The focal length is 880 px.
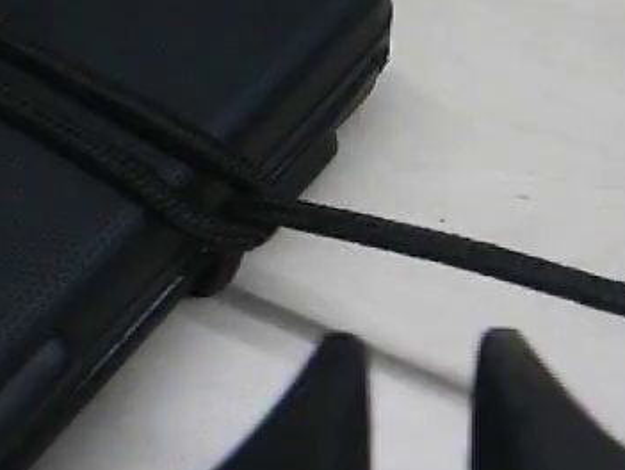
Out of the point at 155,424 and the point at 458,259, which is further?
the point at 155,424

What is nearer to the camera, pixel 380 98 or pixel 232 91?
pixel 232 91

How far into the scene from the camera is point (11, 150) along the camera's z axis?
198mm

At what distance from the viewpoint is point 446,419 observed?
24.0cm

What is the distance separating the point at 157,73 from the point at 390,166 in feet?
0.29

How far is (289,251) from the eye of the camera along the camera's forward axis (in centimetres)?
25.8

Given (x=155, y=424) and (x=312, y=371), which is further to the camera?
(x=155, y=424)

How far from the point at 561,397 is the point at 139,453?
0.16 m

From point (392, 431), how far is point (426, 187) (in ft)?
0.24

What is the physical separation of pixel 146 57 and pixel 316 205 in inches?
2.04

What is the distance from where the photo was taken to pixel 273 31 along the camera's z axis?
0.21m

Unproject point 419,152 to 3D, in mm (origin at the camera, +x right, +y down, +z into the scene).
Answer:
(33, -26, 272)

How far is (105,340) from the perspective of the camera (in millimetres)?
200

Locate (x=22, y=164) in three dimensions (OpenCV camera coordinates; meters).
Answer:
(-0.062, -0.015, 0.197)

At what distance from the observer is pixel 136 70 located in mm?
204

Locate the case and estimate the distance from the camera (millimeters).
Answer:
(6, 155), 197 millimeters

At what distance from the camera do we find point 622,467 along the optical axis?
8.1 centimetres

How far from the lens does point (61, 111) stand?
199mm
